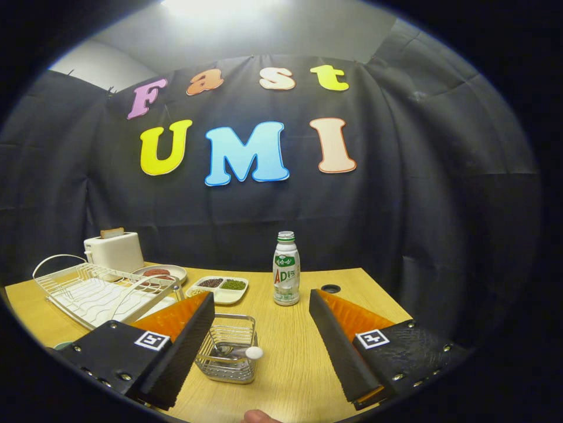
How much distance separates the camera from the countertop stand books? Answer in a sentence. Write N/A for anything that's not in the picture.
N/A
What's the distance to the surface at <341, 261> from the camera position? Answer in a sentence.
Along the camera's viewing axis, the surface at <341, 261> is 759 mm out.
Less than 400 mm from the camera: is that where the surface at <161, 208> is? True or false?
False
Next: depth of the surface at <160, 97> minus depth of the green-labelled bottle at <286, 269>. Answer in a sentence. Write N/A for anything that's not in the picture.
The surface at <160, 97> is farther from the camera than the green-labelled bottle at <286, 269> by 340 mm.
